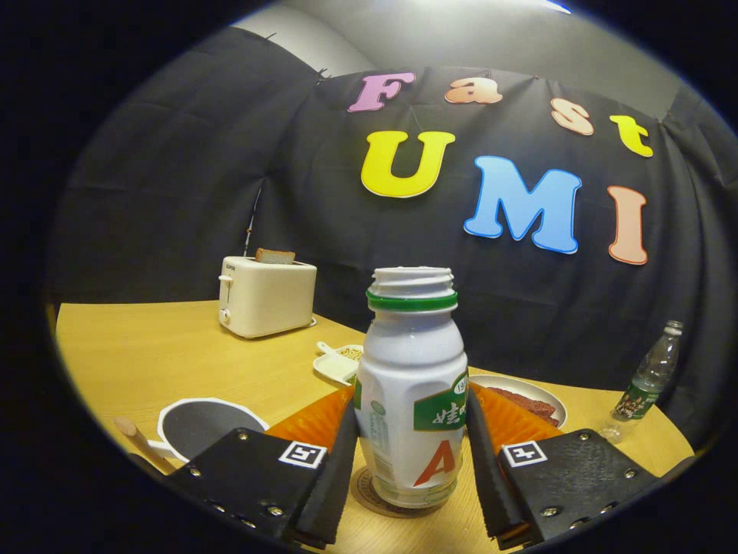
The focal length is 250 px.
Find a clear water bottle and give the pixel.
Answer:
(646, 380)

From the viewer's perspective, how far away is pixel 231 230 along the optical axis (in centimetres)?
112.5

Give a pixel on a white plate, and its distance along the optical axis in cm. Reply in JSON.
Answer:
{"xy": [534, 396], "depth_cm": 29.4}

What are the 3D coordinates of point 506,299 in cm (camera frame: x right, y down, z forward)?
(38.8, 7.3, 63.9)

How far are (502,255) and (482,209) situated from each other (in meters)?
0.173

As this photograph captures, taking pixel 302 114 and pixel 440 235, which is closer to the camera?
pixel 440 235

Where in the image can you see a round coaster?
[369,492]

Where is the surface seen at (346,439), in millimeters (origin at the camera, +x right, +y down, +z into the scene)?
(-14, 80, 87)

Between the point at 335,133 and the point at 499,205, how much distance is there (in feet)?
2.831

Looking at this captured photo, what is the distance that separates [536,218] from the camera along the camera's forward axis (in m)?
0.595

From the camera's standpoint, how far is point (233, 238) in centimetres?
114.0

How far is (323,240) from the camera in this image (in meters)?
0.989

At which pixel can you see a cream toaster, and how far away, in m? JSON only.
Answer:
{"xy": [265, 296], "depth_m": 0.495}

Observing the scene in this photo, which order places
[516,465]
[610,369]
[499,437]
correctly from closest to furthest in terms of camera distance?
[516,465]
[499,437]
[610,369]

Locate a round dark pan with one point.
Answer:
(200, 423)

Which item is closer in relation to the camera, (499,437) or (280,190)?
(499,437)

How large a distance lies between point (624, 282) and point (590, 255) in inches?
6.23

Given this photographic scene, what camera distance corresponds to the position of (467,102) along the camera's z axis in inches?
27.50

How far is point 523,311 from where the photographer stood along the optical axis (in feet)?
2.004

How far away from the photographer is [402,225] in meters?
0.815

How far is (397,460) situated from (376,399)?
0.042m

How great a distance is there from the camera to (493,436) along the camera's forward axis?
0.234 ft

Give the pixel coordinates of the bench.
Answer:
(173, 355)
